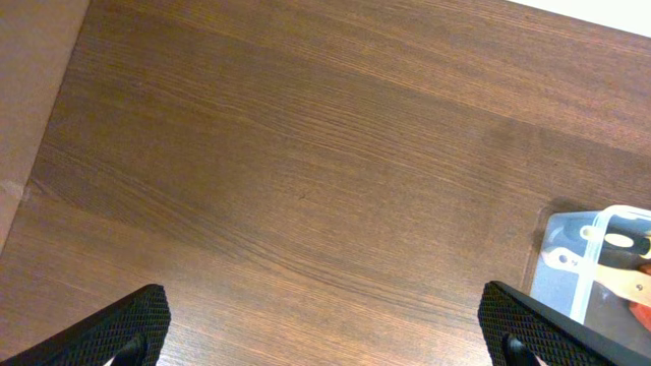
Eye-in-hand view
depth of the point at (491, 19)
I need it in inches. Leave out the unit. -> 16.6
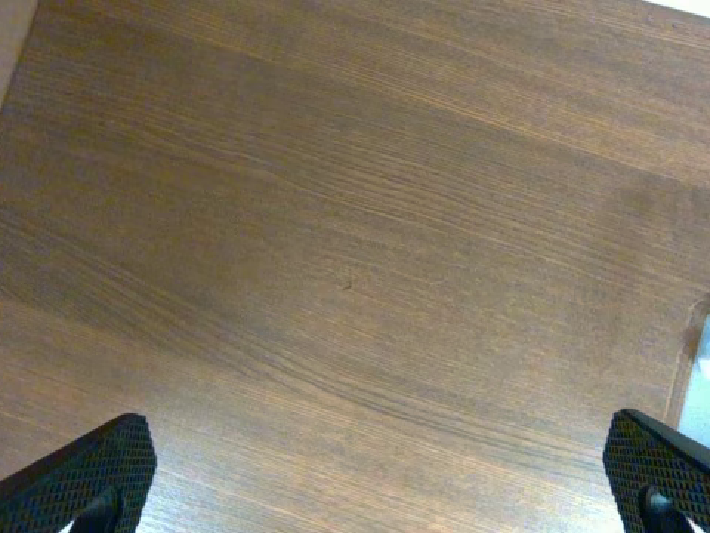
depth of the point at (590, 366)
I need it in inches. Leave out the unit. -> 15.5
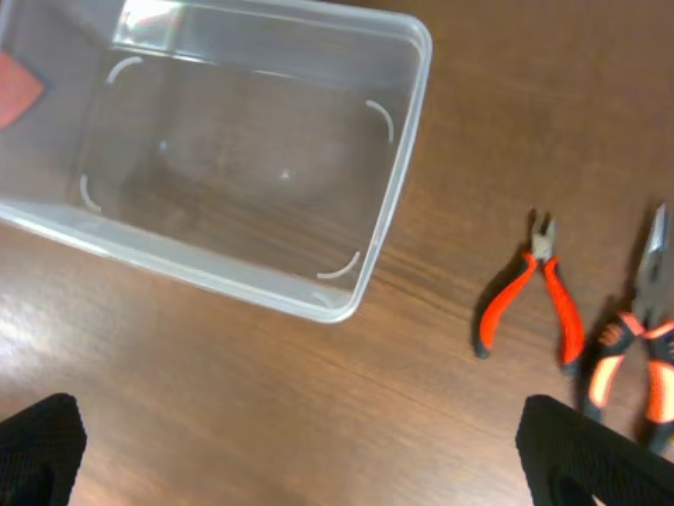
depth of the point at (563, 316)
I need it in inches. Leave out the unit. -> 13.0
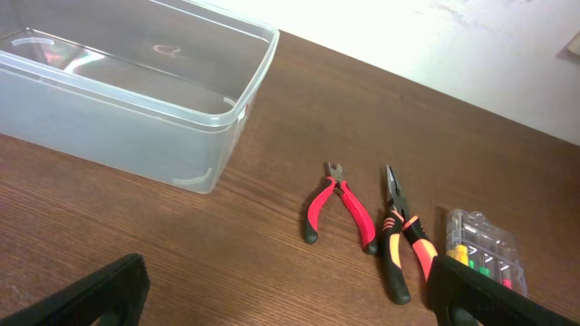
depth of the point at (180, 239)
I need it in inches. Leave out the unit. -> 9.3
